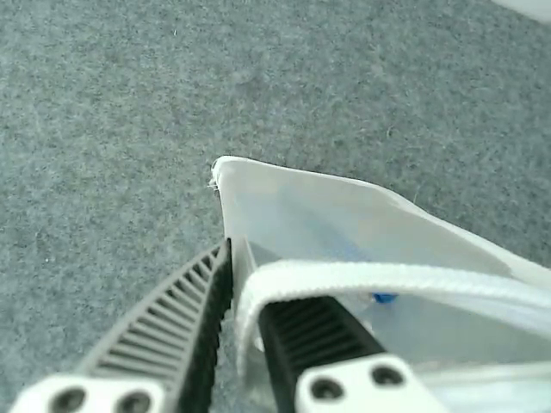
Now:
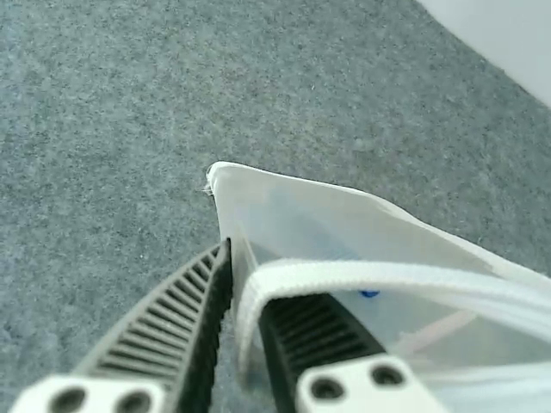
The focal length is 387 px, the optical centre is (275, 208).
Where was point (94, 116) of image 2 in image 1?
out of view
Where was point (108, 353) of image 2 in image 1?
on the gripper
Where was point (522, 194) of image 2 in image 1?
[429, 80]
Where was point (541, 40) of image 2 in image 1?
out of view
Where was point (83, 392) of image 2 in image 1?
on the gripper
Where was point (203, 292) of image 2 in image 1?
on the gripper
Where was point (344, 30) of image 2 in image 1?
out of view
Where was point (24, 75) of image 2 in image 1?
out of view
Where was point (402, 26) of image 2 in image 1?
out of view
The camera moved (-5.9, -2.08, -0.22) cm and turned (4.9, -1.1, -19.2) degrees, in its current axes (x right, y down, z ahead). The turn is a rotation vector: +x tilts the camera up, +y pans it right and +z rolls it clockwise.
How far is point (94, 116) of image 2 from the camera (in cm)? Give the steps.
Same point in image 1: out of view, so can't triangulate
Depth by eye ≈ 30.6 cm
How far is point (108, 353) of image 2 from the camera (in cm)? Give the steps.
Same point in image 1: it moves with the camera, so can't triangulate
Depth by eye ≈ 8.6 cm
